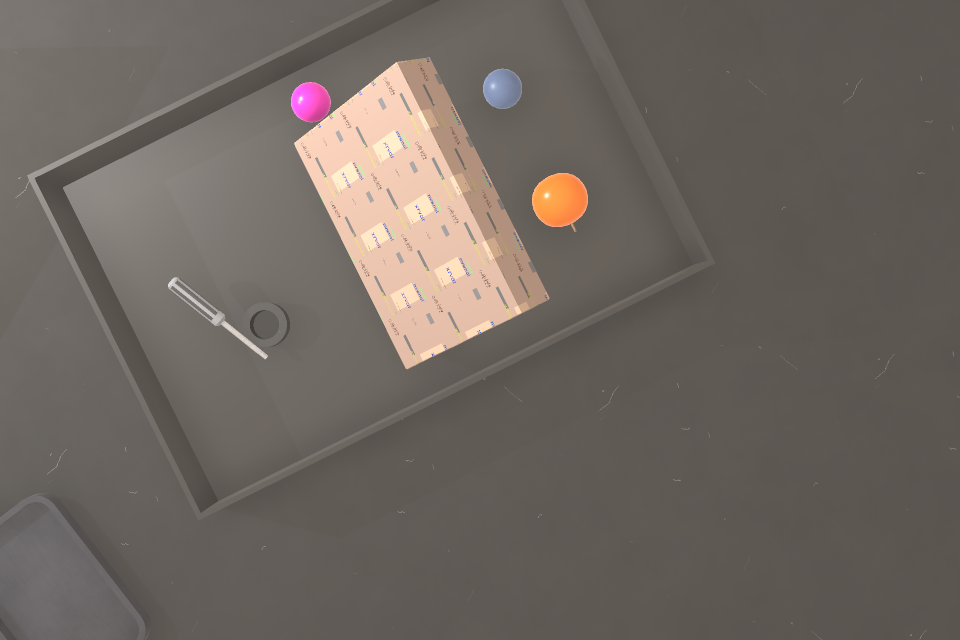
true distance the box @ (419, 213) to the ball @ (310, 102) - 0.188 m
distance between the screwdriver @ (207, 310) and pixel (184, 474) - 0.175 m
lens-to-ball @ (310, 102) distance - 1.093 m
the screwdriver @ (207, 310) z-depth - 1.095 m
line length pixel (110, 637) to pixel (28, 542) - 0.139 m
